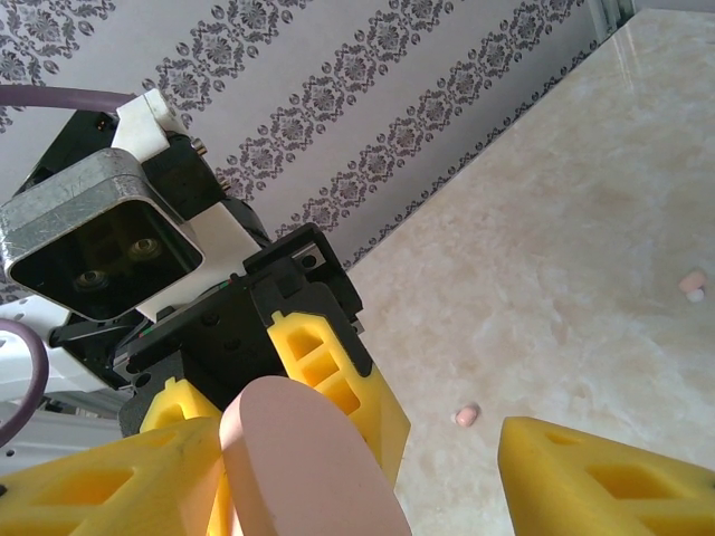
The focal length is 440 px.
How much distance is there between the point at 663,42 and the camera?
566 mm

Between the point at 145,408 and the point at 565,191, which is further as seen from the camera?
the point at 565,191

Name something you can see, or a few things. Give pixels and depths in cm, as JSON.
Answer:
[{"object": "marble-look table", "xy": [581, 201], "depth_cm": 51.0}]

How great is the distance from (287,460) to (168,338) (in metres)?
0.093

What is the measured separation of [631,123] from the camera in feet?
1.730

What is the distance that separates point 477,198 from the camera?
2.026 ft

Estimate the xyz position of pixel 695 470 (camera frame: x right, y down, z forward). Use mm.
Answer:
(52, 31, 67)

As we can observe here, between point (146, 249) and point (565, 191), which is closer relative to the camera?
point (146, 249)

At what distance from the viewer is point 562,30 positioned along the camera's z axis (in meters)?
0.677

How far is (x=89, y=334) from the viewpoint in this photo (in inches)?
9.78

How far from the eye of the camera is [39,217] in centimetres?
11.5

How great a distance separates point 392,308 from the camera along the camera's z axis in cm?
60.1

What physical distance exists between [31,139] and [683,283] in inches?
28.15

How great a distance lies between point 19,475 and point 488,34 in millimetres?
732

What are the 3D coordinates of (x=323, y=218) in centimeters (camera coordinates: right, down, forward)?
(-5.6, -8.8, 71.4)

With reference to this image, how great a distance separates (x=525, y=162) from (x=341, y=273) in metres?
0.499

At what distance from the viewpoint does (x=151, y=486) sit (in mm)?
65

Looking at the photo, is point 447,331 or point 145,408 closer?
point 145,408
